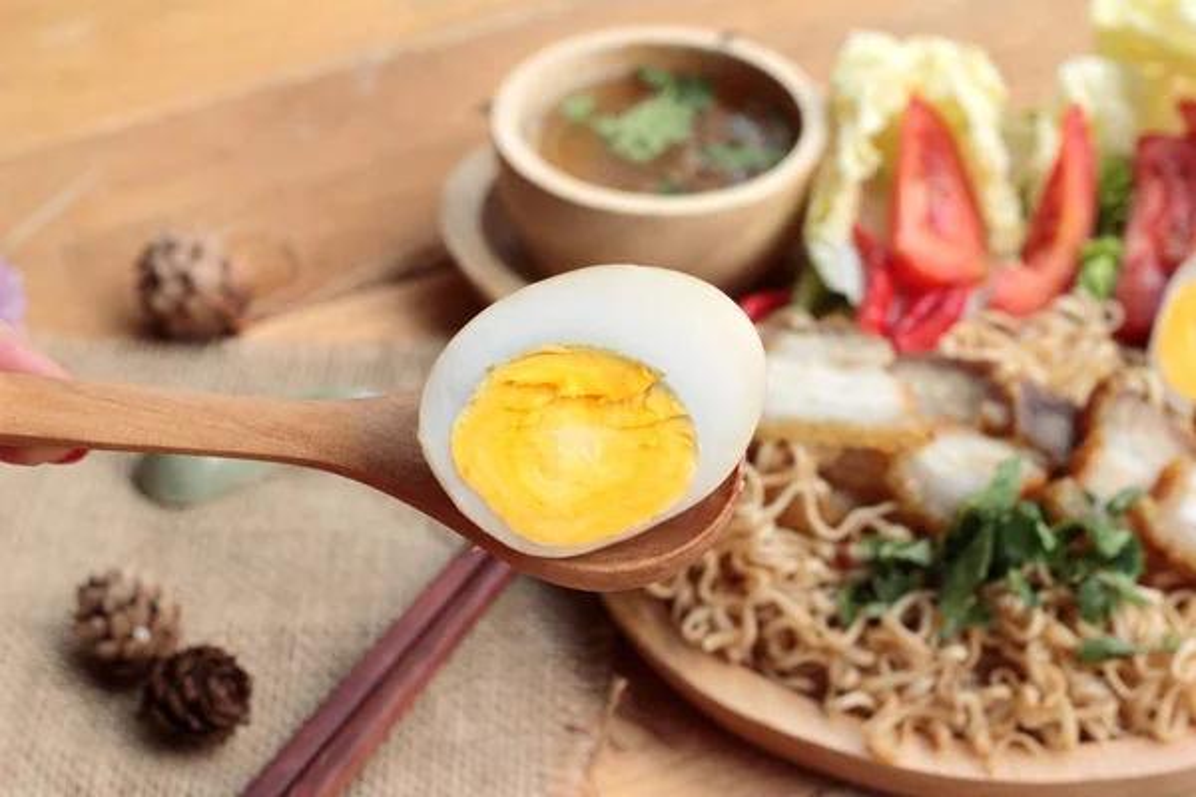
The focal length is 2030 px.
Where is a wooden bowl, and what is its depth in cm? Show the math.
Position in the image: (646, 218)
Endpoints: (495, 146), (810, 178)
Apparent size = √((810 - 495)² + (178 - 146)²) = 317 px
True size ≈ 7.5 cm
Depth = focal length · true size / apparent size = 2030 · 7.5 / 317 = 48.0 cm
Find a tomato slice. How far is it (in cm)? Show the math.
Position in the image: (1055, 226)
Endpoints: (1021, 315), (1083, 110)
Apparent size = √((1083 - 1021)² + (315 - 110)²) = 214 px
True size ≈ 5.3 cm
Depth = focal length · true size / apparent size = 2030 · 5.3 / 214 = 50.3 cm
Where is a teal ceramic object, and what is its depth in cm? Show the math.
Position in the image: (212, 469)
Endpoints: (146, 495), (375, 395)
Apparent size = √((375 - 146)² + (495 - 395)²) = 250 px
True size ≈ 5.7 cm
Depth = focal length · true size / apparent size = 2030 · 5.7 / 250 = 46.3 cm
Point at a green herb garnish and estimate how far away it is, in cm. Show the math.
Position in the image: (1007, 562)
Endpoints: (856, 574), (1143, 554)
Apparent size = √((1143 - 856)² + (574 - 554)²) = 288 px
True size ≈ 6.0 cm
Depth = focal length · true size / apparent size = 2030 · 6.0 / 288 = 42.3 cm
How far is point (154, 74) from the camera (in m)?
0.601
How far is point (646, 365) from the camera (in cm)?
35.7
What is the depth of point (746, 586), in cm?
43.5
